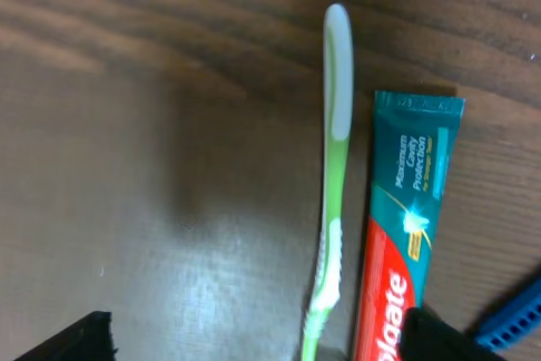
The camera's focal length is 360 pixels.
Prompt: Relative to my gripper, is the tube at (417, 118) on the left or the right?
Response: right

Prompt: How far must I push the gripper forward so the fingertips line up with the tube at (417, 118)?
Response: 67 mm

